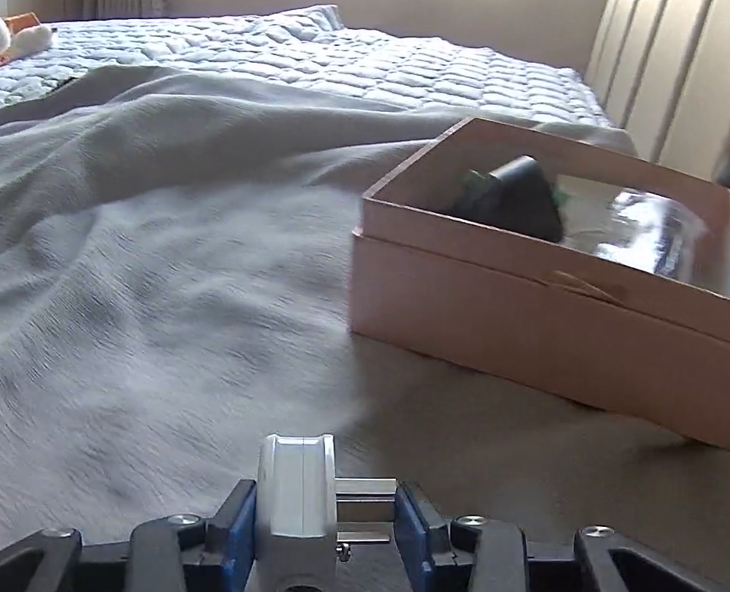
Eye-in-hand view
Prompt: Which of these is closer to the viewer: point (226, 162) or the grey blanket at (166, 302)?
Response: grey blanket at (166, 302)

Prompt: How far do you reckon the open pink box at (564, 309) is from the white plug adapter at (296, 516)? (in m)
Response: 0.148

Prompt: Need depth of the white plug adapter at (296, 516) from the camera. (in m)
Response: 0.116

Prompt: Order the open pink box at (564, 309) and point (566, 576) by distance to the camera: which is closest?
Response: point (566, 576)

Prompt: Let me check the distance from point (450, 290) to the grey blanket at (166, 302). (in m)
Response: 0.142

